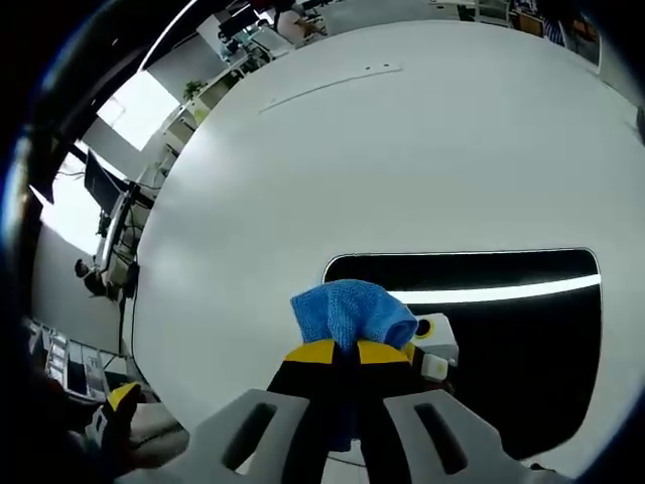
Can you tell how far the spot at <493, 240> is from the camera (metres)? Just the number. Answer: 0.123
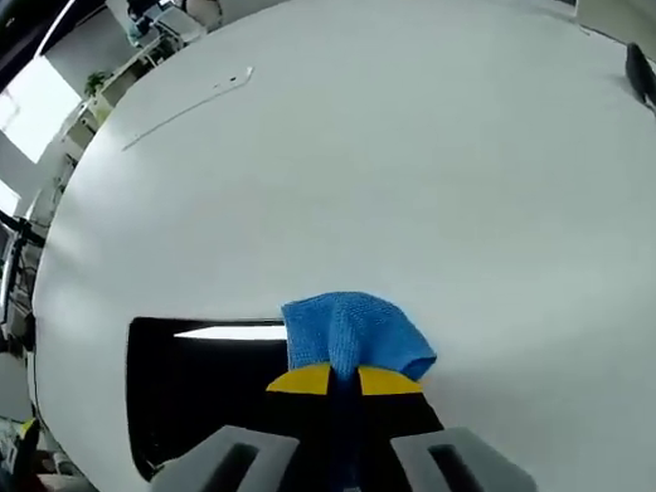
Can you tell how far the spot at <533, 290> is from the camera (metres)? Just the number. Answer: 0.125
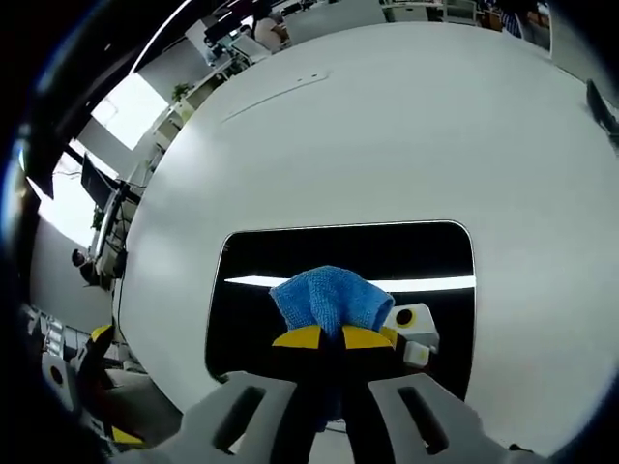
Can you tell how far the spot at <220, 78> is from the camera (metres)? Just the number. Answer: 2.985
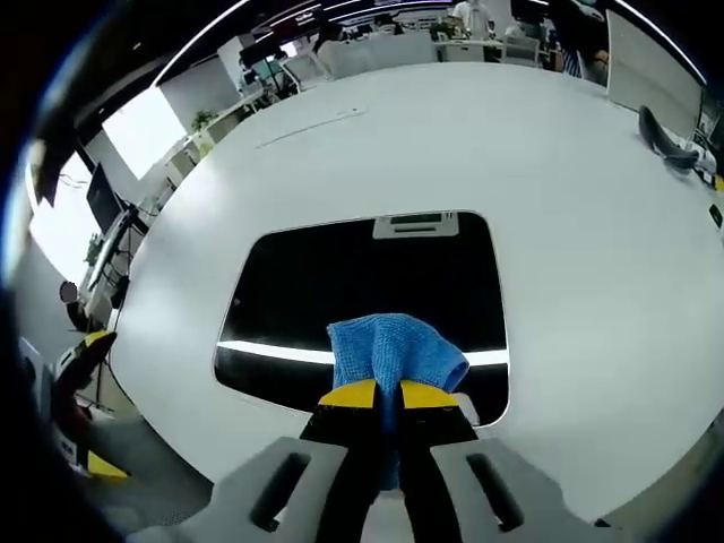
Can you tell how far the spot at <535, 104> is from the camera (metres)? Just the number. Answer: 0.320
